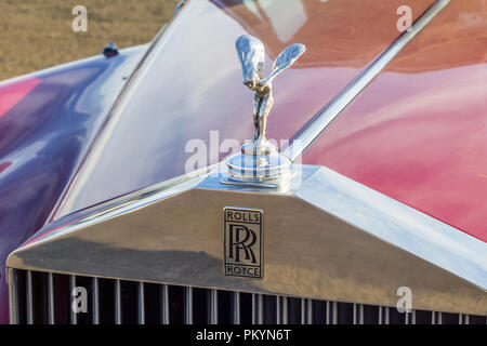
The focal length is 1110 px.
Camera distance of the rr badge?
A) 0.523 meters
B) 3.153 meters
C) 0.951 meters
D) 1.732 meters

C

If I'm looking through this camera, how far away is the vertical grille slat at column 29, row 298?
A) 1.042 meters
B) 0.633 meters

A

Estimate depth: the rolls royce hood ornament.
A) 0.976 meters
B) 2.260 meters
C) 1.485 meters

A

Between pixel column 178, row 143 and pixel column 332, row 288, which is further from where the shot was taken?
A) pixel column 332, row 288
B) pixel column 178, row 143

B

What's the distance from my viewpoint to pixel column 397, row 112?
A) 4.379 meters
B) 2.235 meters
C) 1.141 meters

C

